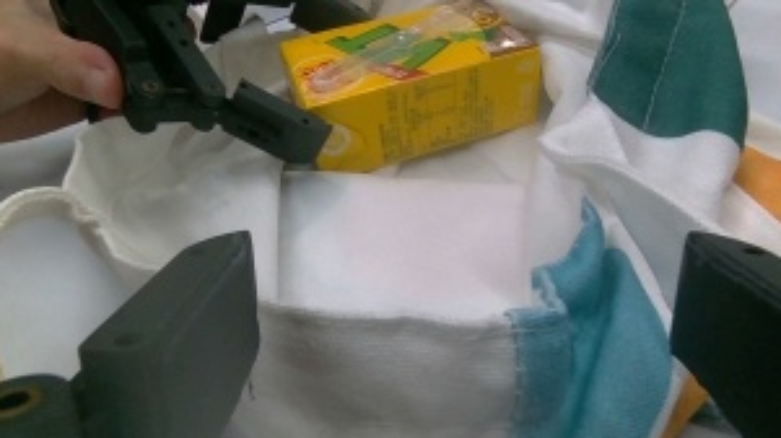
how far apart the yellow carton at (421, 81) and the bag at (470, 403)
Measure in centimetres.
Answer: roughly 16 cm
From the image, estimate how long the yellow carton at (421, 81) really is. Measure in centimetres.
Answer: roughly 10 cm
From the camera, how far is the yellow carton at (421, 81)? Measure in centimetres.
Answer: roughly 24 cm
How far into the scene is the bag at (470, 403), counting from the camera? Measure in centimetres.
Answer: roughly 11 cm
